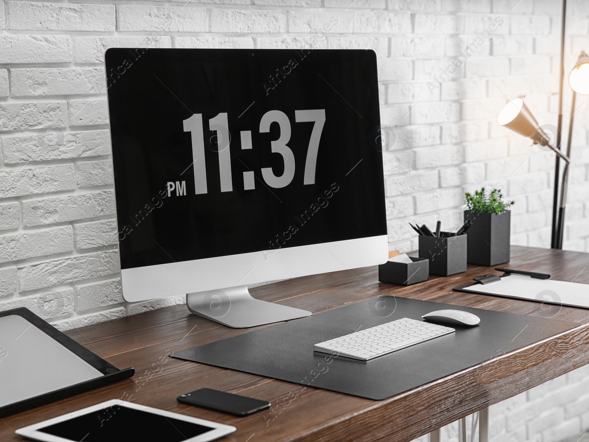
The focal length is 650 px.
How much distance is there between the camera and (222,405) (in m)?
0.86

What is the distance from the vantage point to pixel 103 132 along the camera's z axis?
1.40 metres

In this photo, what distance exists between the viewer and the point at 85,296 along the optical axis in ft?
4.58

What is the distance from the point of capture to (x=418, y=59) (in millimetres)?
2022

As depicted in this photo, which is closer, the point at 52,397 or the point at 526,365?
the point at 52,397

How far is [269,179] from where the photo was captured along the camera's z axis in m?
1.36

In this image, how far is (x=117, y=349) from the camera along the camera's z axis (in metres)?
1.17

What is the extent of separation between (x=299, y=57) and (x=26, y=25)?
21.6 inches

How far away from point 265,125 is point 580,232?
1.82 meters

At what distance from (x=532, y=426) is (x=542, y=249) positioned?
34.4 inches

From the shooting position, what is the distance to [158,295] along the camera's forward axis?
48.1 inches

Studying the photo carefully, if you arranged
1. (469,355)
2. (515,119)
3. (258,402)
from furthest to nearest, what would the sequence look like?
(515,119)
(469,355)
(258,402)

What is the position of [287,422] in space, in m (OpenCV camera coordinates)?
(-0.01, 0.25, 0.81)

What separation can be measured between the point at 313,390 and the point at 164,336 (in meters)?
0.43

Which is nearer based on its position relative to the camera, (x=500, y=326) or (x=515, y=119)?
(x=500, y=326)

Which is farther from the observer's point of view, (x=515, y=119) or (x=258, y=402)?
(x=515, y=119)

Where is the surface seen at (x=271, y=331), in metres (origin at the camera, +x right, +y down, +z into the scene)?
(-0.04, 0.21, 1.23)

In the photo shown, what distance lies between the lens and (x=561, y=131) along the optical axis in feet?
7.66

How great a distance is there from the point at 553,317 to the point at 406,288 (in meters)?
0.38

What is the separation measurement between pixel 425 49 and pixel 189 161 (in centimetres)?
107

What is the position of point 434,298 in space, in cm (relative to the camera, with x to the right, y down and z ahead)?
(32, 17, 147)

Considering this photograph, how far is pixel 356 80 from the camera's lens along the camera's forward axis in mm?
1475

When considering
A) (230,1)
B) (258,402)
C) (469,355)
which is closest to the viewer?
(258,402)
